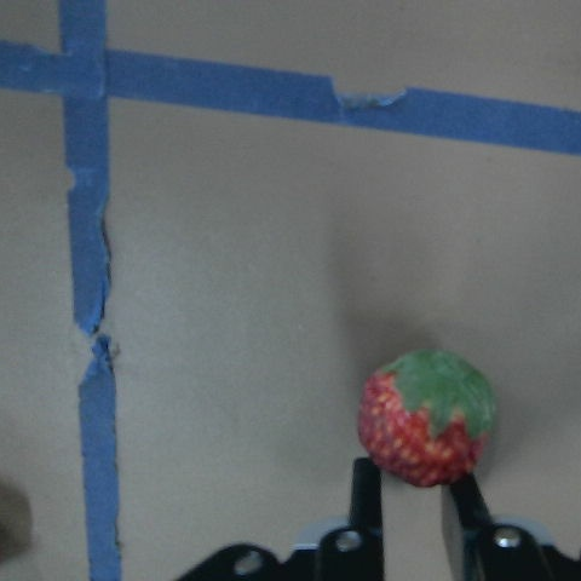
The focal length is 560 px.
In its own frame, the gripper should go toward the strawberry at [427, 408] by 0.1 in to the right and 1.3 in up.
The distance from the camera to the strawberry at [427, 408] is 5.1 in.
